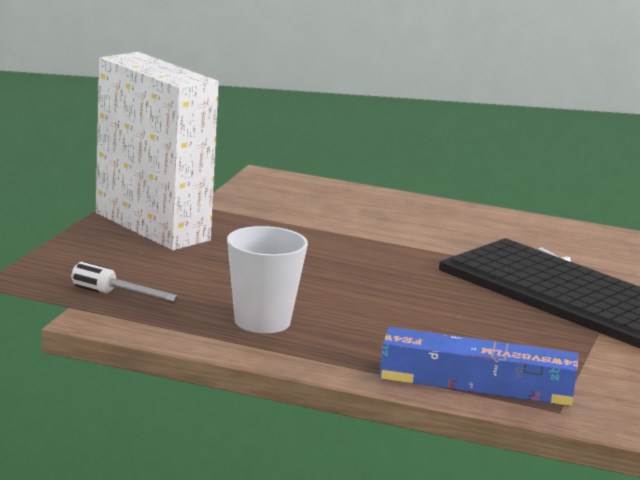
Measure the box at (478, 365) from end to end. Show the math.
True size ≈ 19.4 cm
Opposite edges: (382, 352), (575, 379)
Apparent size = √((575 - 382)² + (379 - 352)²) = 195 px
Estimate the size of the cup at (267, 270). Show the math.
True size ≈ 11.8 cm
Opposite edges: (267, 227), (267, 332)
Apparent size = 332 - 227 = 105 px
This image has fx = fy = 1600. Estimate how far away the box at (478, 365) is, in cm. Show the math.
Depth = focal length × true size / apparent size = 1600 × 19.4 / 195 = 159.2 cm
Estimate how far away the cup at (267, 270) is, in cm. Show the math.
Depth = focal length × true size / apparent size = 1600 × 11.8 / 105 = 179.8 cm
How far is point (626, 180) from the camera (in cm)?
457.7
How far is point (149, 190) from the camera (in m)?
1.93
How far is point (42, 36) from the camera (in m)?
5.16
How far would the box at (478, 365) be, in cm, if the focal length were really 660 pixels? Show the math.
Depth = focal length × true size / apparent size = 660 × 19.4 / 195 = 65.7 cm
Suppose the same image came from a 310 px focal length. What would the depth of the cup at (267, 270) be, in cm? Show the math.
Depth = focal length × true size / apparent size = 310 × 11.8 / 105 = 34.8 cm
